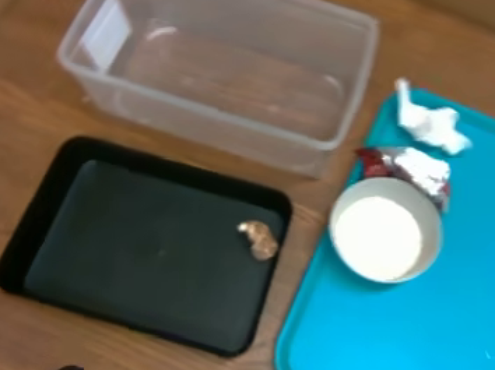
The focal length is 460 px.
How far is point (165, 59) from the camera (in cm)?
59.4
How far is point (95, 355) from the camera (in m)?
0.46
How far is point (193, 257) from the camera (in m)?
0.50
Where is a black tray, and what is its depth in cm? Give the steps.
Location: (140, 245)
Opposite edges: (27, 206), (272, 280)
Span in pixels = sqrt((272 - 27)**2 + (280 - 206)**2) = 256 px
True span ~ 27.3 cm
Distance = focal length * true span / span in pixels = 460 * 27.3 / 256 = 49.1 cm
